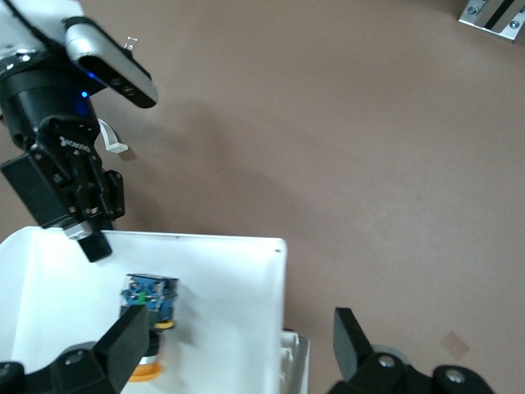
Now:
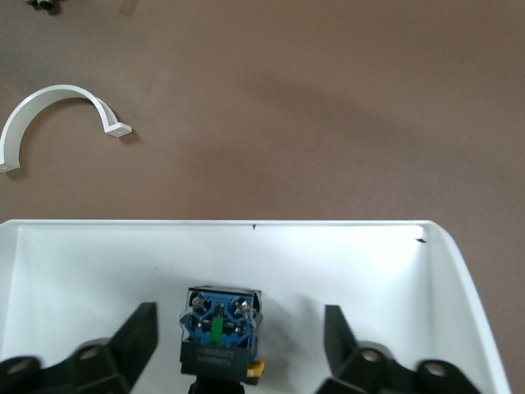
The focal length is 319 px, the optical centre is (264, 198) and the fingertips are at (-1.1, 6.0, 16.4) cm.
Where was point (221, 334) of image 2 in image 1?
[143, 302]
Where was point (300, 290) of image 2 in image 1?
[203, 280]
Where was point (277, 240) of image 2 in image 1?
[191, 247]
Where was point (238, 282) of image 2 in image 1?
[166, 273]
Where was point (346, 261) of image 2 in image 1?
[232, 261]
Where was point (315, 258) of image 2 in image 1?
[213, 258]
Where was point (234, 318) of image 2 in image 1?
[151, 293]
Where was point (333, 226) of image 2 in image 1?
[224, 238]
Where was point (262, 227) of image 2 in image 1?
[182, 238]
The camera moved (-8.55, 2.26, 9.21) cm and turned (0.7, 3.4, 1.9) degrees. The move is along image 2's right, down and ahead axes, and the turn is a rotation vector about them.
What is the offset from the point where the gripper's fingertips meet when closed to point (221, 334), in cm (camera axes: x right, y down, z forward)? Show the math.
In image 1: (143, 302)
Lens distortion: small
With the camera's turn undone = (143, 302) rotated by (-0.7, -3.4, -1.9) degrees = (124, 313)
Shift in x = 124 - 221 = -97 px
Pixels from centre = 124 - 264 = -140 px
Depth = (focal length * move right - pixels from centre * move ahead) / shift = (319 * (-8.55) - (-140) * 9.21) / (-97) = (-2727.45 - (-1289.4)) / (-97) = -1438.05 / (-97) = 14.8 cm
Right of the camera = (x - centre x) * depth / focal length = (221 - 264) * 14.8 / 319 = -2.0 cm
Down from the camera = (y - centre y) * depth / focal length = (334 - 198) * 14.8 / 319 = 6.3 cm
Offset = (right, down, depth) - fingertips = (-2.0, 6.3, 14.8) - (-1.1, 6.0, 16.4) = (-0.9, 0.3, -1.6) cm
Between the fingers? yes
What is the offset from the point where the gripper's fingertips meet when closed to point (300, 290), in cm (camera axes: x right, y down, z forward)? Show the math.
In image 1: (203, 280)
Lens distortion: small
With the camera's turn undone = (203, 280) rotated by (-0.7, -3.4, -1.9) degrees = (186, 288)
Shift in x = 186 - 300 = -114 px
Pixels from centre = 186 - 264 = -78 px
Depth = (focal length * move right - pixels from centre * move ahead) / shift = (319 * (-8.55) - (-78) * 9.21) / (-114) = (-2727.45 - (-718.38)) / (-114) = -2009.07 / (-114) = 17.6 cm
Right of the camera = (x - centre x) * depth / focal length = (300 - 264) * 17.6 / 319 = 2.0 cm
Down from the camera = (y - centre y) * depth / focal length = (290 - 198) * 17.6 / 319 = 5.1 cm
Offset = (right, down, depth) - fingertips = (2.0, 5.1, 17.6) - (-1.1, 6.0, 16.4) = (3.1, -0.9, 1.2) cm
Between the fingers? maybe
